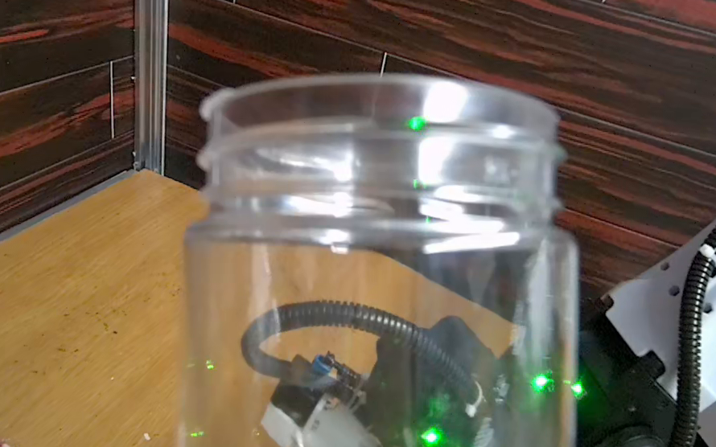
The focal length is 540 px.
which nearer point 587,163 vs point 160,161: point 587,163
further back: point 690,0 or point 350,27: point 350,27
point 259,40 distance to camera: 72.9 centimeters
3D dist point 587,163 to point 160,161: 62.4 centimeters
point 104,247 depth: 65.7 centimeters
depth of point 114,434: 46.6 centimeters
point 114,434 distance from point 350,27: 49.7 centimeters
